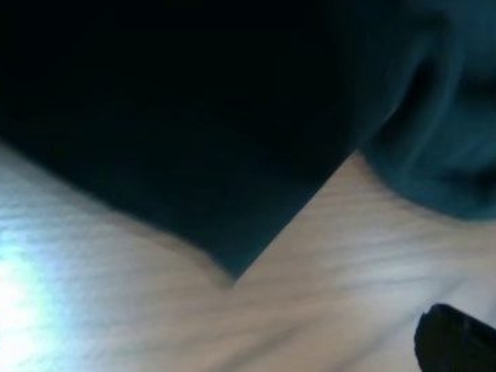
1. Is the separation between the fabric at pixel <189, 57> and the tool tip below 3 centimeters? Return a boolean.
False
